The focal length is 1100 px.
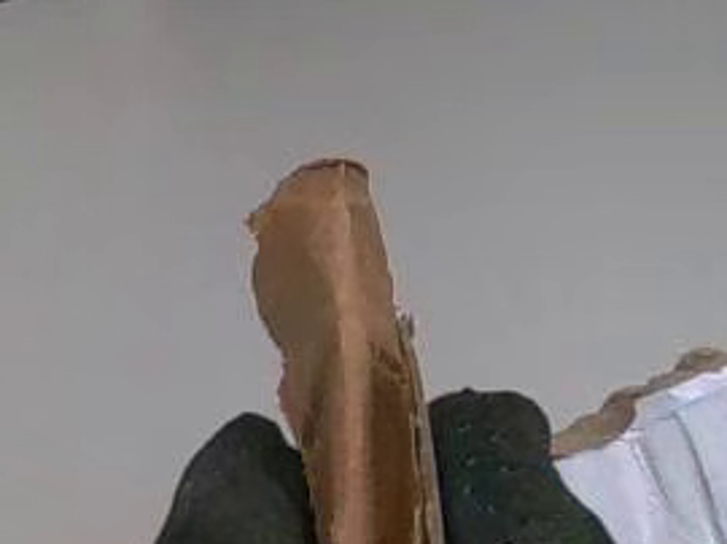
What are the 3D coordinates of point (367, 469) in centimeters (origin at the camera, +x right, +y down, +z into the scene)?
(0.0, 1.4, 7.7)

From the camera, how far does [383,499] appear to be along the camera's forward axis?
7.5 cm

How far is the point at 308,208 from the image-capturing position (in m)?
0.096

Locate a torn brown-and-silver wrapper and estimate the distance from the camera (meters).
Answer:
[343,448], 0.079 meters

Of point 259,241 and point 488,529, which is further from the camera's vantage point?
point 259,241

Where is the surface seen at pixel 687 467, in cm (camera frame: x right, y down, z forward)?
(3.7, 2.2, 12.6)

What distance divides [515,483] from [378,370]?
1.4 cm

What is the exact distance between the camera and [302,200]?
0.098 meters

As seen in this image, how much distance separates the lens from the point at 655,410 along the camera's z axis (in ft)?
0.434

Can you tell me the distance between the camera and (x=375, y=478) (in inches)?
3.02

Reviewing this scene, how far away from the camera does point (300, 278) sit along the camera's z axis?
3.71 inches

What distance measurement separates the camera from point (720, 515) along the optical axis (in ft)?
0.397

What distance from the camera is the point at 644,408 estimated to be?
13.4 centimetres

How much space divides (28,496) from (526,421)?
167mm
